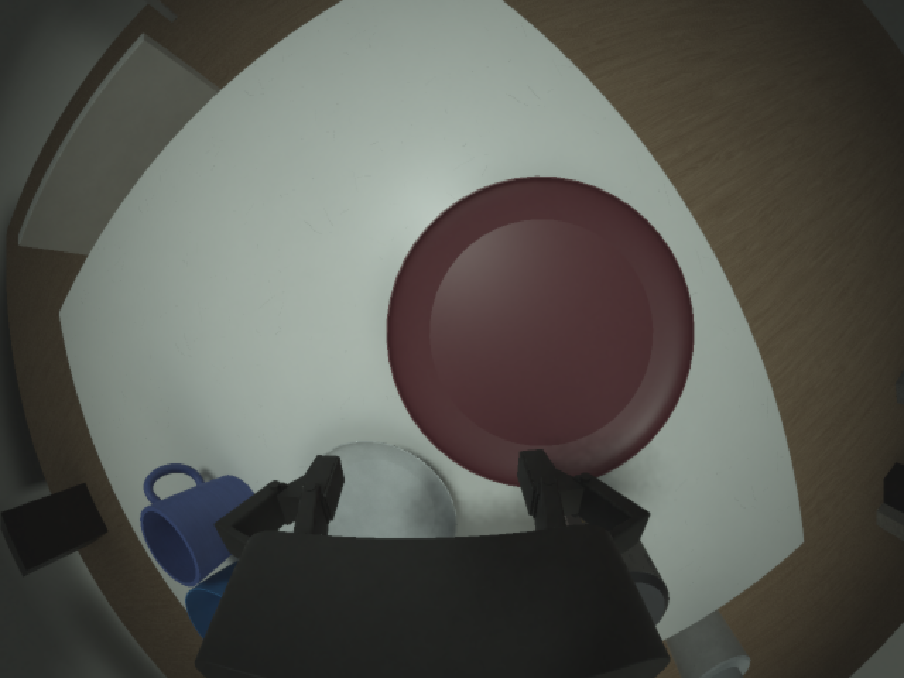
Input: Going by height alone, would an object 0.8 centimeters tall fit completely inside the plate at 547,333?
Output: yes
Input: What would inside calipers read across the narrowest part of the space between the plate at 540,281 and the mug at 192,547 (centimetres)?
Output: 19.7 centimeters
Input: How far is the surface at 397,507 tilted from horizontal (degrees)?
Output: 0°
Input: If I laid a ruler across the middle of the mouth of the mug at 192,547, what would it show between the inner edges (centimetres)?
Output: 7.0 centimeters
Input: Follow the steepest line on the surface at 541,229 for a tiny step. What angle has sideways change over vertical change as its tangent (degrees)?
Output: 90°
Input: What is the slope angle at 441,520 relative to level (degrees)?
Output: 22°
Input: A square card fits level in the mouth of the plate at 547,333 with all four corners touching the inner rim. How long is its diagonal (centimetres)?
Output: 22.4 centimeters
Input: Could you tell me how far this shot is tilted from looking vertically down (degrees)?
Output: 9°
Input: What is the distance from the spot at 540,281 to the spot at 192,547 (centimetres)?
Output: 34.1 centimeters
